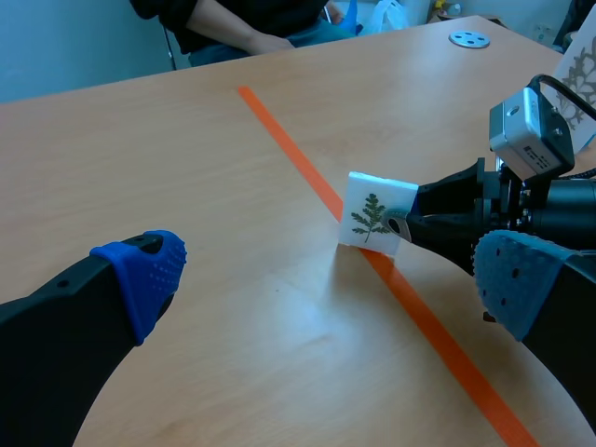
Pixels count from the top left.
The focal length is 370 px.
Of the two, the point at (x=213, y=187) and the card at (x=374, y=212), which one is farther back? the point at (x=213, y=187)
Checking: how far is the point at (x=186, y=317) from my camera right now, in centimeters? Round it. 30 centimeters
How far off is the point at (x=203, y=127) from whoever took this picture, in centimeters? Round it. 46 centimeters
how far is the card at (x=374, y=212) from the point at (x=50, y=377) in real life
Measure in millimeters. 270 millimeters
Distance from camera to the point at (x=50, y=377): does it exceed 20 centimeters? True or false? false
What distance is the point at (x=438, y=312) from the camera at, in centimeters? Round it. 31 centimeters
